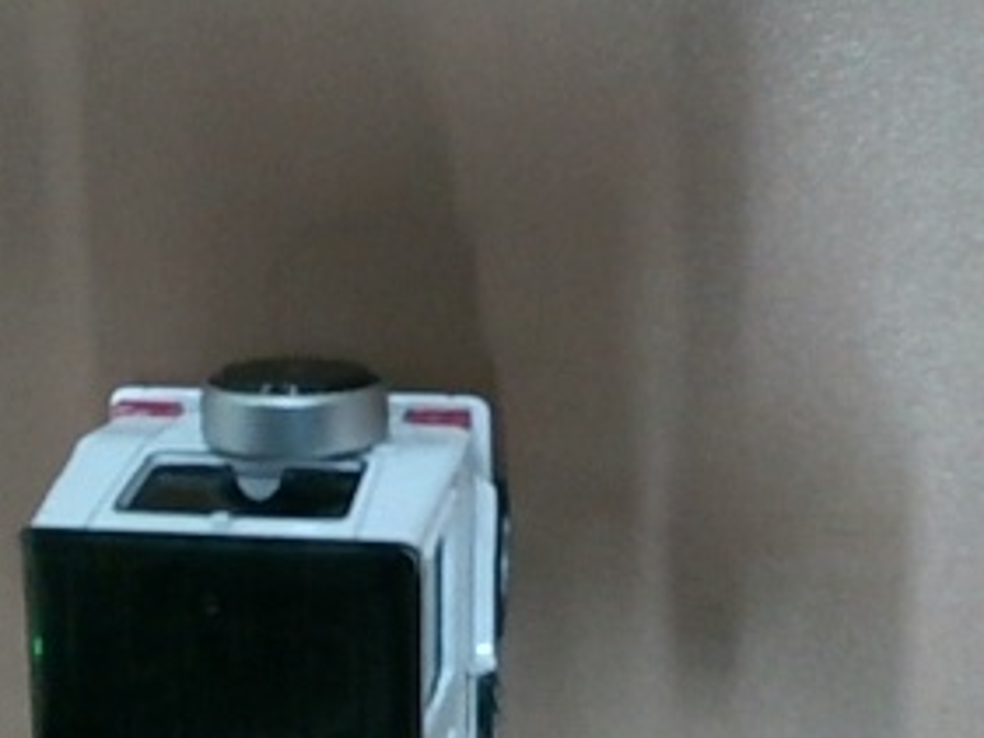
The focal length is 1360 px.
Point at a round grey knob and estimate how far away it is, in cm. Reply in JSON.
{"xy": [274, 407], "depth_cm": 15.3}
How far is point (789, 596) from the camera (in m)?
0.19
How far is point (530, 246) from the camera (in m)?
0.18
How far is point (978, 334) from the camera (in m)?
0.18
